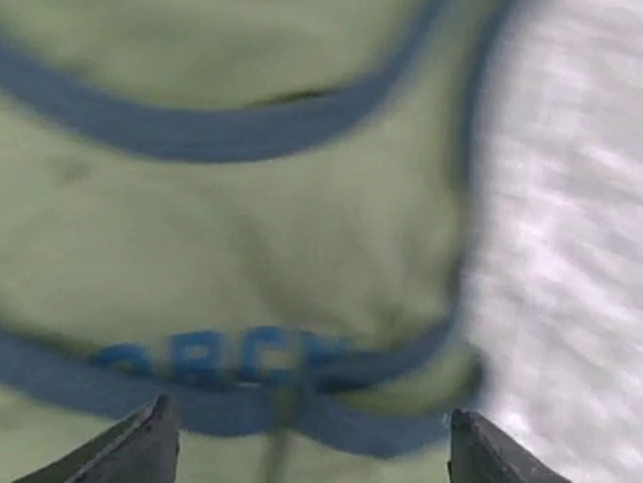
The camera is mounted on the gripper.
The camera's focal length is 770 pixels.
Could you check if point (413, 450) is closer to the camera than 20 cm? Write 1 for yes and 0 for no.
0
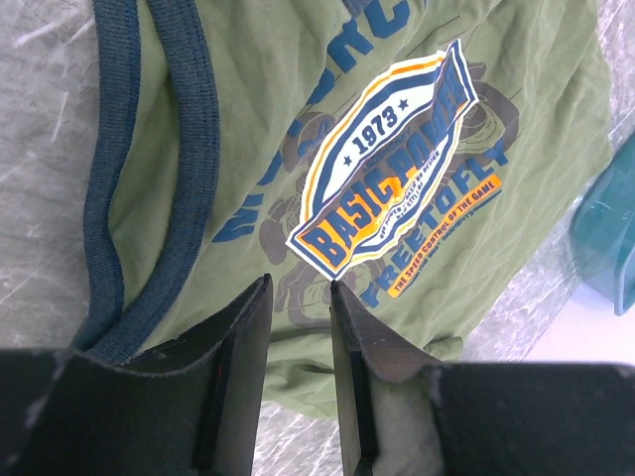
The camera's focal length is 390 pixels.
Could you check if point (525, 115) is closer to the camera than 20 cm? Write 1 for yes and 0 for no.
0
